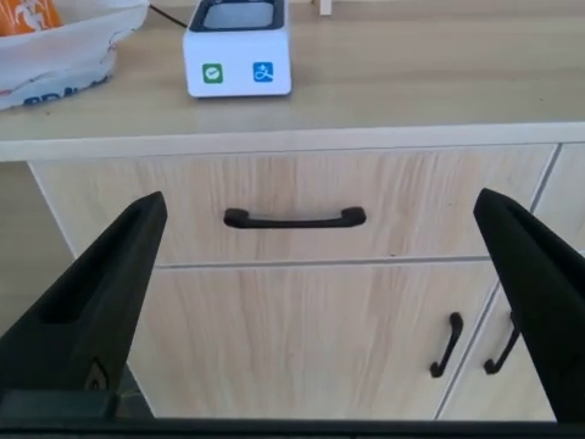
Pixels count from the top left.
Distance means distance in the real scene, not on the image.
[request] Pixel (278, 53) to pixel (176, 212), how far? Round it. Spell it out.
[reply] seventeen centimetres
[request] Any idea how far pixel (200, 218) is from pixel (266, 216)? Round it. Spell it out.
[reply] six centimetres
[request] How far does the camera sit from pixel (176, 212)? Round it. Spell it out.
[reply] thirty-seven centimetres
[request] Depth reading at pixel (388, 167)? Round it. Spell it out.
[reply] thirty-five centimetres
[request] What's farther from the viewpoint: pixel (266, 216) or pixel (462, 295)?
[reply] pixel (462, 295)
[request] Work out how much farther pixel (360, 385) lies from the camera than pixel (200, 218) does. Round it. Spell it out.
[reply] twenty-three centimetres
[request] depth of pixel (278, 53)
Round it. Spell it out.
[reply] thirty-five centimetres
